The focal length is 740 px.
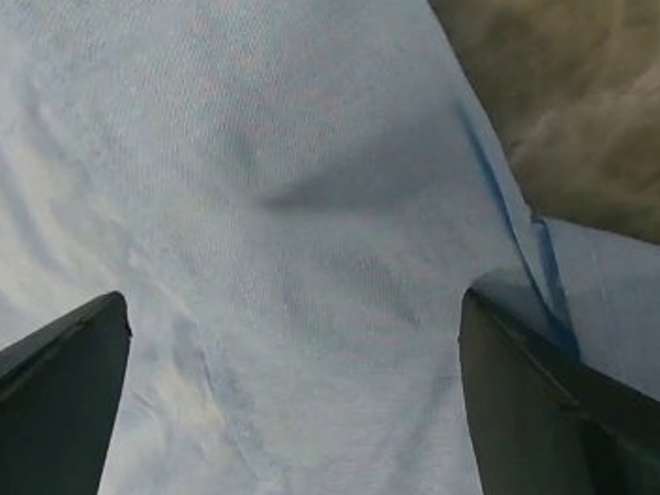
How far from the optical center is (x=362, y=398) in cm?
18.0

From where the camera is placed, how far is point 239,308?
181 millimetres

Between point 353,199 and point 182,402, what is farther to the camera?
point 182,402

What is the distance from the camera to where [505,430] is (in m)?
0.113

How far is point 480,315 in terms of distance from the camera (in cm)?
13.3

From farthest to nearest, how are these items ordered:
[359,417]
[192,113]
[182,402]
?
[182,402] → [359,417] → [192,113]

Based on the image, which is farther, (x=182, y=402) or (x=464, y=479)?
(x=182, y=402)

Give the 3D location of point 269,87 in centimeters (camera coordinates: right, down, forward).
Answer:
(-1.3, -3.3, 15.0)

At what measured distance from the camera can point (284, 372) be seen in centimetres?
18.6

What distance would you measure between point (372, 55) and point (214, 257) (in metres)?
0.066

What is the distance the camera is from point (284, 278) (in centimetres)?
17.1

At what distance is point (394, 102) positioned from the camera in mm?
138

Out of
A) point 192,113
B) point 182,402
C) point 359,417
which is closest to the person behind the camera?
point 192,113

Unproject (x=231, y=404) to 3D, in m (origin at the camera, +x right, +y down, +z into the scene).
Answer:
(-0.027, 0.042, 0.200)

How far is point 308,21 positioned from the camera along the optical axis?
139mm

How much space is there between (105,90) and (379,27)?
72 millimetres

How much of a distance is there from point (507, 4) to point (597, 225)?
0.137 feet

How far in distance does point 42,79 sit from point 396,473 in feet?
0.431

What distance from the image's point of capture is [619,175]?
0.125 meters

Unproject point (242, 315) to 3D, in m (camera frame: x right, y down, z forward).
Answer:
(-0.022, 0.017, 0.182)

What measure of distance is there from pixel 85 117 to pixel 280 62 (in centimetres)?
5.8

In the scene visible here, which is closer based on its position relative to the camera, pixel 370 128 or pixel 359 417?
pixel 370 128

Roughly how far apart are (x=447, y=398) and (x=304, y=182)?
0.192 ft
